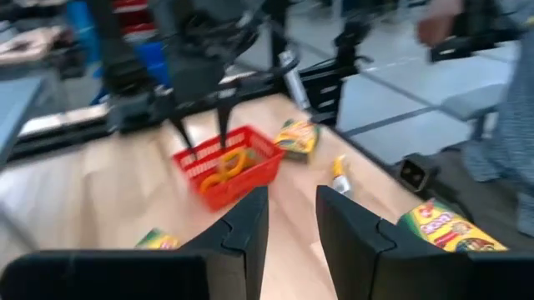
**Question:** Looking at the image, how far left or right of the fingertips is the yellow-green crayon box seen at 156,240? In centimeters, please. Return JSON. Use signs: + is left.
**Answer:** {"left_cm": 15.2}

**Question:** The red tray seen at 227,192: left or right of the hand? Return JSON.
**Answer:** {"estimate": "left"}

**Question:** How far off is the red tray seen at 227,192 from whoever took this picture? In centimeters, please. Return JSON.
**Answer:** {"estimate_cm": 39.6}

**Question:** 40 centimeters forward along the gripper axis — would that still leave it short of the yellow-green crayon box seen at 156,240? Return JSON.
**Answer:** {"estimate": false}

